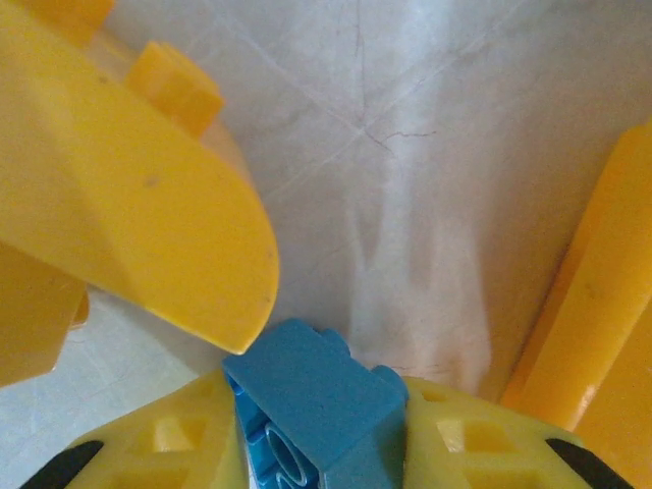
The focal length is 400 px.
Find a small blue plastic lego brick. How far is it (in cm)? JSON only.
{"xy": [322, 418], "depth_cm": 6.7}
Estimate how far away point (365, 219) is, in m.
0.083
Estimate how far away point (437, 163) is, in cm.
8.1
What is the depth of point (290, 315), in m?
0.089
